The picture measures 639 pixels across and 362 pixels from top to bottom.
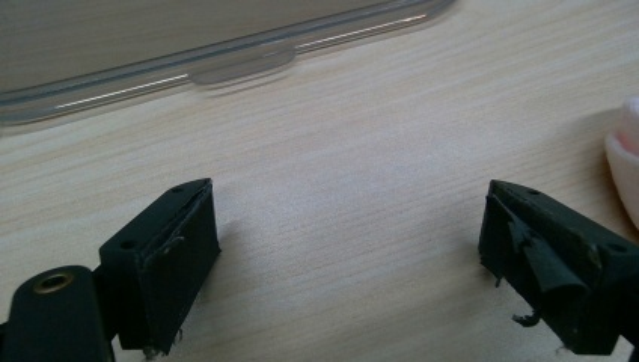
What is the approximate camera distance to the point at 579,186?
0.366 ft

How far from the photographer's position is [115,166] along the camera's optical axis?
0.378 ft

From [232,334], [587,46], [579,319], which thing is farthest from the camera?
[587,46]

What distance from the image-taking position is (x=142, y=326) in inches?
2.39

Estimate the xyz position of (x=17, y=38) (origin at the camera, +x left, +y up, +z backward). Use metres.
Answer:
(0.133, 0.063, -0.143)

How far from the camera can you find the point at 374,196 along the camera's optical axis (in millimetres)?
110

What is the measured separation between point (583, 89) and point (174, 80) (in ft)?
0.548

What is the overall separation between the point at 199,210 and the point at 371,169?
6.0 cm

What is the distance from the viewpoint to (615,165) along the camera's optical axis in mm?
108

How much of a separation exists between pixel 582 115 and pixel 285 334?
13.5 centimetres

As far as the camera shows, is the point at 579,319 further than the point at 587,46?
No

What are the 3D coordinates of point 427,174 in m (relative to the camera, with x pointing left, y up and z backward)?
(-0.037, 0.002, -0.114)

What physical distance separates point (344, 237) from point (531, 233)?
50 millimetres

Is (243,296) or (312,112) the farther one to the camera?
(312,112)

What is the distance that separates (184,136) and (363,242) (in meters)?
0.076

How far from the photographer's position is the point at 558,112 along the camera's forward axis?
0.415ft

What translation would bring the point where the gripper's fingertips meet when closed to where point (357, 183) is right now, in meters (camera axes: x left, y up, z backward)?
(-0.004, 0.007, 0.001)

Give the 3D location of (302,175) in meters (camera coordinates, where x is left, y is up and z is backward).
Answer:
(0.006, 0.002, -0.114)

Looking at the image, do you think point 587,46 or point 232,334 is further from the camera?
point 587,46

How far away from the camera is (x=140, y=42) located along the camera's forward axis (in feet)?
0.465

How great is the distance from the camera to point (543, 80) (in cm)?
13.4

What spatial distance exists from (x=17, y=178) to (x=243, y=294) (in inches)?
3.60

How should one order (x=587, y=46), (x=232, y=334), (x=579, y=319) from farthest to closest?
(x=587, y=46) > (x=232, y=334) > (x=579, y=319)

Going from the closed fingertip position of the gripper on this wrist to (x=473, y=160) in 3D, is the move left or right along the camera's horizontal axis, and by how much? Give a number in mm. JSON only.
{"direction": "right", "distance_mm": 46}

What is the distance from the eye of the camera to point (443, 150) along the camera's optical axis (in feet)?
0.389

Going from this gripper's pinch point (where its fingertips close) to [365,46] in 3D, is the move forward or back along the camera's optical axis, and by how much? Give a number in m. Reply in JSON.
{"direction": "forward", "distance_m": 0.030}

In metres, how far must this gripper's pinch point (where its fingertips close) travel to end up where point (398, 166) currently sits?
0.022
